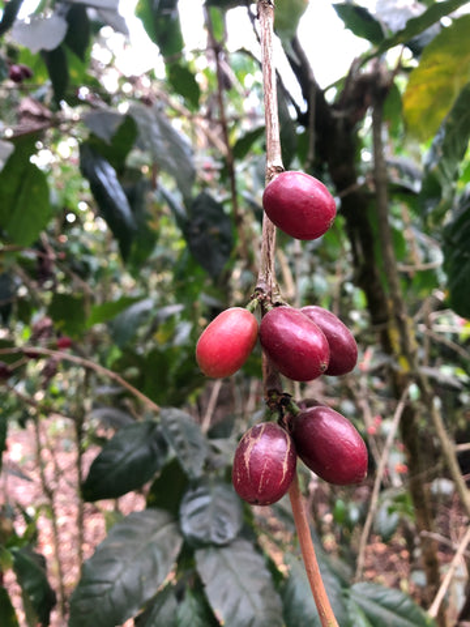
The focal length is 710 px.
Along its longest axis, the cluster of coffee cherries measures 6 centimeters.
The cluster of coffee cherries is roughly 3 centimeters across.
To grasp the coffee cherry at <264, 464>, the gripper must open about 1 centimeter.
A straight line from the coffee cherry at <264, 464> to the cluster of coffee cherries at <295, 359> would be 2 centimeters long.
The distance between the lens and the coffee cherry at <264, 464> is 13 centimeters.
